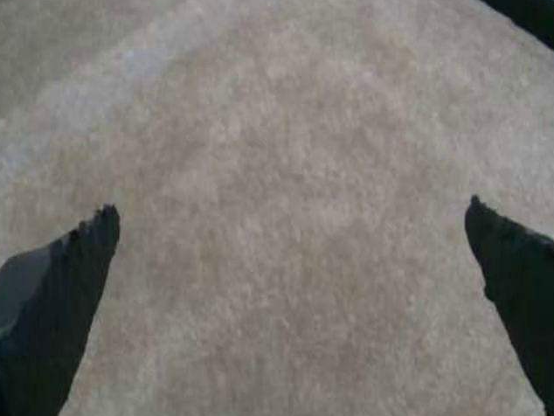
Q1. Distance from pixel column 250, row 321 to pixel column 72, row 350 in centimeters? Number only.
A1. 29.0

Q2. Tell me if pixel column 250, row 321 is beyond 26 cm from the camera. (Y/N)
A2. Y

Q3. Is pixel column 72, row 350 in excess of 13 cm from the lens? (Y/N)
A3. N

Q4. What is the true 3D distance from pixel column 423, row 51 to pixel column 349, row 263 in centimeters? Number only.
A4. 31.3

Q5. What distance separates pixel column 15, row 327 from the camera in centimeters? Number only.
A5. 7.8

